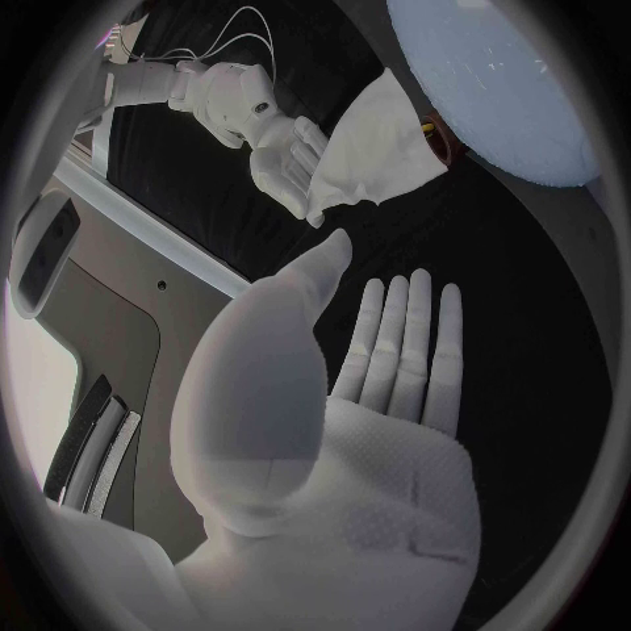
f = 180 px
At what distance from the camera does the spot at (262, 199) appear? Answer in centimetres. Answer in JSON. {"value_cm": 105.5}
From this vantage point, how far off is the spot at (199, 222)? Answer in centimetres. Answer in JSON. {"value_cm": 114.0}
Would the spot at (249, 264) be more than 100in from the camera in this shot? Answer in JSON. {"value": false}
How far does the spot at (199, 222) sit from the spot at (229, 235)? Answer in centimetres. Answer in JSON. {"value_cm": 26.7}
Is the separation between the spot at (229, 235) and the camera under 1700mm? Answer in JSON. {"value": true}
